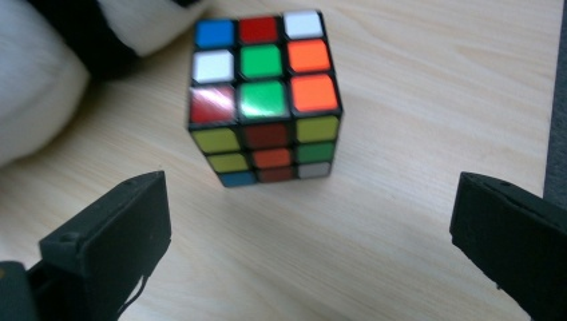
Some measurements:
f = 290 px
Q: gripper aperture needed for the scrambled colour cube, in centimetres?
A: A grasp on the scrambled colour cube requires a jaw opening of about 5.5 cm.
